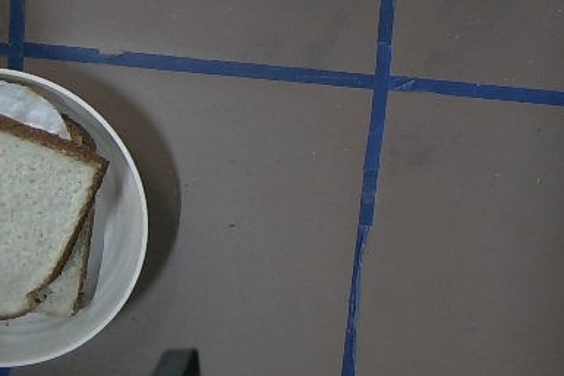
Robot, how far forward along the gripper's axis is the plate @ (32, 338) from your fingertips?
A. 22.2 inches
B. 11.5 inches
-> B
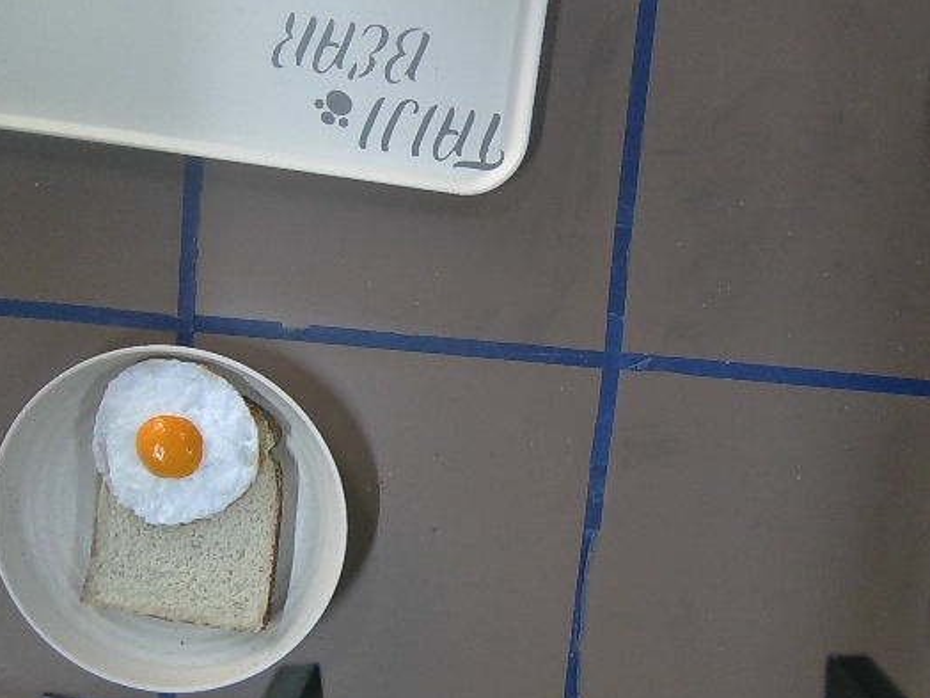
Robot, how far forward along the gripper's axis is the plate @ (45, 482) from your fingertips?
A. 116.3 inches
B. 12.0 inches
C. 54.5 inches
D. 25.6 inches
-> B
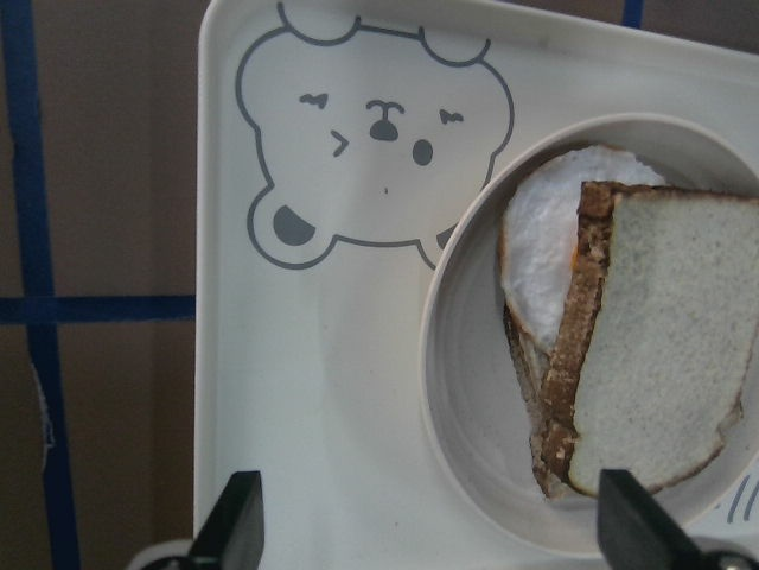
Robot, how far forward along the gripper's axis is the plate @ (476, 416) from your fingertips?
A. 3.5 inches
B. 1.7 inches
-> A
